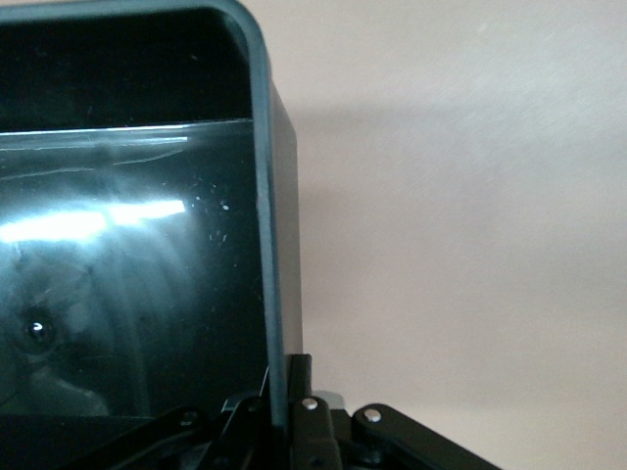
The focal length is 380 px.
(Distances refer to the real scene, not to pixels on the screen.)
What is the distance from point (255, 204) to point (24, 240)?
13.0 cm

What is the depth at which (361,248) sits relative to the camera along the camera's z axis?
1.099 feet

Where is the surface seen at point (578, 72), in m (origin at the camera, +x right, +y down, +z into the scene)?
(0.199, -0.124, 0.285)

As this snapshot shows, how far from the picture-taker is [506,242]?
0.32m

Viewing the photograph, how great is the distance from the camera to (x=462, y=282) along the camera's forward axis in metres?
0.33

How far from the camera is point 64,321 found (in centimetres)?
21.1

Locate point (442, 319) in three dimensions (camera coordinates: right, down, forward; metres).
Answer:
(0.114, 0.075, 0.340)

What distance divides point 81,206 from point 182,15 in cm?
15.1

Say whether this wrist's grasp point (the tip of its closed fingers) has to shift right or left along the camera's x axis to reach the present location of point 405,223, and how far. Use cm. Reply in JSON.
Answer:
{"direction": "right", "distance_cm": 8.7}

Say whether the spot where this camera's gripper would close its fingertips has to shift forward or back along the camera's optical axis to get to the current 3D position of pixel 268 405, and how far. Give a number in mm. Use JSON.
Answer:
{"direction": "back", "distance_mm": 47}

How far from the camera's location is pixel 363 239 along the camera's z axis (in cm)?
33.3

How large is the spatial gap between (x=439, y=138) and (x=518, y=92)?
6.8 cm

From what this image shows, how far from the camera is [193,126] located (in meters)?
0.18

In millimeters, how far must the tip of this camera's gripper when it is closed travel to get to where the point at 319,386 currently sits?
222

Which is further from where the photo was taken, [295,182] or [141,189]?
[141,189]

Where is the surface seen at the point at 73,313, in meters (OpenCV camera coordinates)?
(-0.135, 0.043, 0.210)

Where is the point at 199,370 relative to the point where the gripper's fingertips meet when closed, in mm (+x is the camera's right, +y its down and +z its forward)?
(-54, 15, 46)

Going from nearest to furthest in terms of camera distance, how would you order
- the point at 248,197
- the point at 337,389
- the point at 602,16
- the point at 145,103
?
the point at 145,103, the point at 248,197, the point at 602,16, the point at 337,389

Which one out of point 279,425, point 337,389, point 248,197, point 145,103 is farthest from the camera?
point 337,389

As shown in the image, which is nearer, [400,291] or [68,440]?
[68,440]

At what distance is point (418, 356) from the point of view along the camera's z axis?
35.0 cm

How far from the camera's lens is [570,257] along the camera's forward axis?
315 mm

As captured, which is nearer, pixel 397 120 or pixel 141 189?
pixel 141 189

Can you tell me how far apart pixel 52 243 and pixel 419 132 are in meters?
0.27

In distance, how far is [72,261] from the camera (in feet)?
0.67

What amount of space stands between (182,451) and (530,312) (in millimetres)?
318

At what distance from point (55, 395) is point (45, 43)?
0.21m
